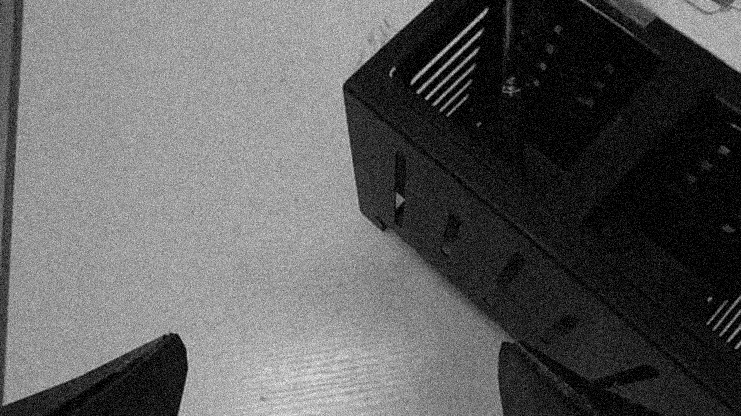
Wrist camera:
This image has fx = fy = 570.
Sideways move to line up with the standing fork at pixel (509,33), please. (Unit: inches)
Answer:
2.7 inches to the right
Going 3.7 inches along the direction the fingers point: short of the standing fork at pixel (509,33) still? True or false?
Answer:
True
